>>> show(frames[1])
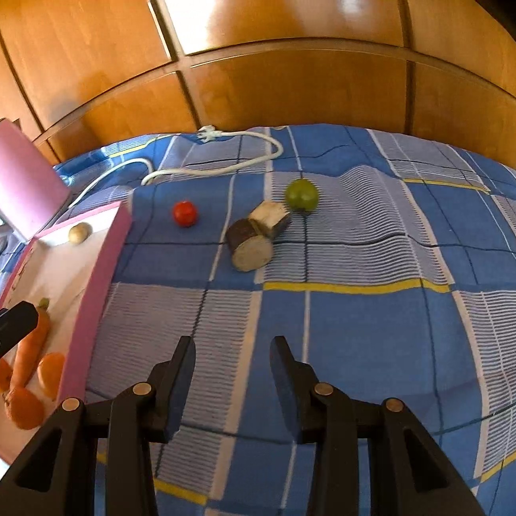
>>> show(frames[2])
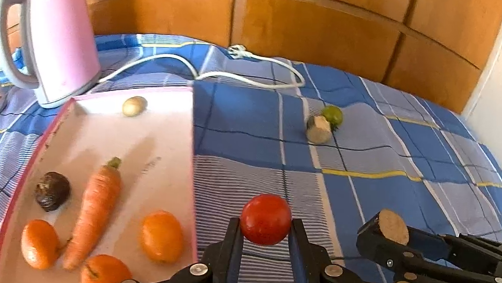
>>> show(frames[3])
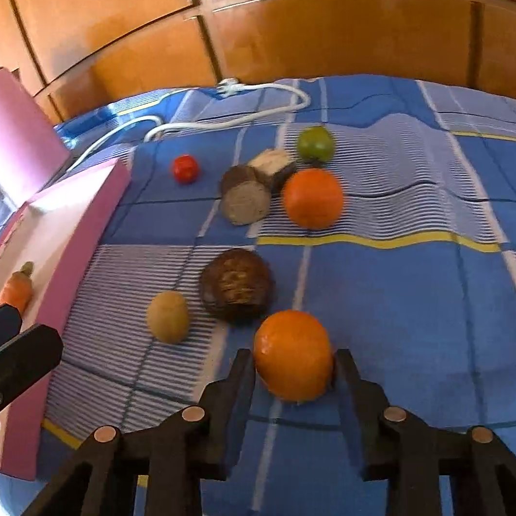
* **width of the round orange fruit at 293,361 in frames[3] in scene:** 3.2 cm
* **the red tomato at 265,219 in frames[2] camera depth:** 10.7 cm
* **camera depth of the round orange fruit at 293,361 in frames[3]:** 10.7 cm
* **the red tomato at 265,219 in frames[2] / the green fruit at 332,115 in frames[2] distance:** 24.6 cm
